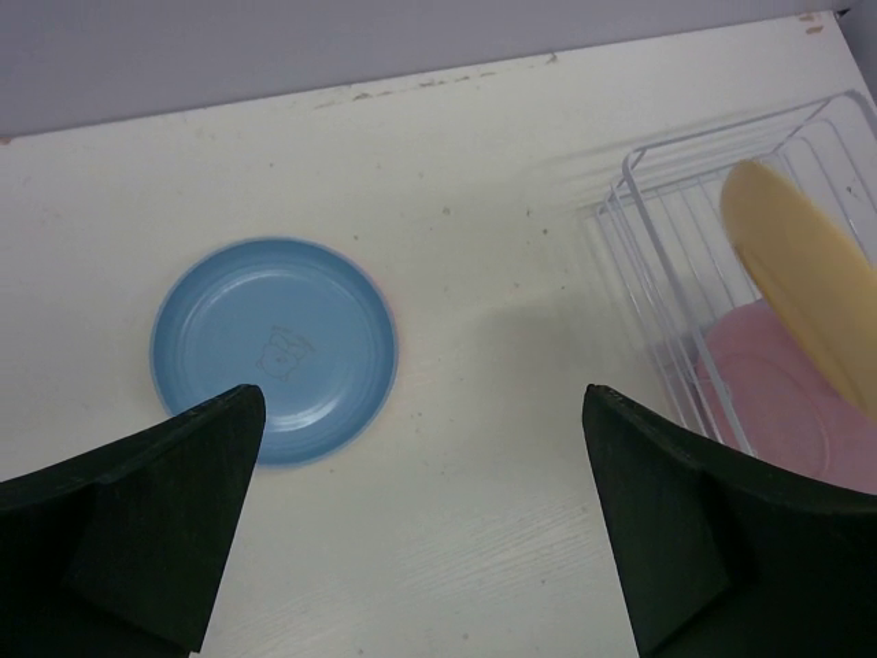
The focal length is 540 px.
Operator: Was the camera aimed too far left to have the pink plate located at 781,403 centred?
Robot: yes
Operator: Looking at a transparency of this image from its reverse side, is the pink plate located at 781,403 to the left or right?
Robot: left
